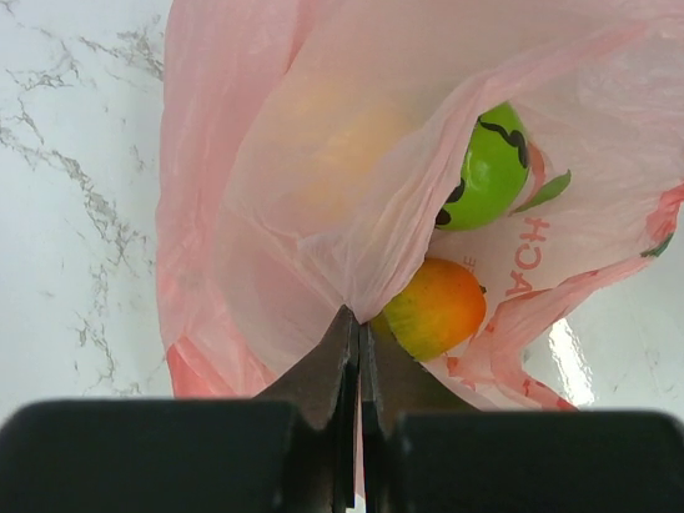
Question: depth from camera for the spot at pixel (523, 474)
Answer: around 31 millimetres

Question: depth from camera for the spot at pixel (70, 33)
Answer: around 352 millimetres

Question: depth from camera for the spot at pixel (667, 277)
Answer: around 310 millimetres

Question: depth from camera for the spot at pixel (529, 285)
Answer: around 303 millimetres

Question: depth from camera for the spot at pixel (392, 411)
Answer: around 73 millimetres

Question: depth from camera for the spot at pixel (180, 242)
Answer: around 305 millimetres

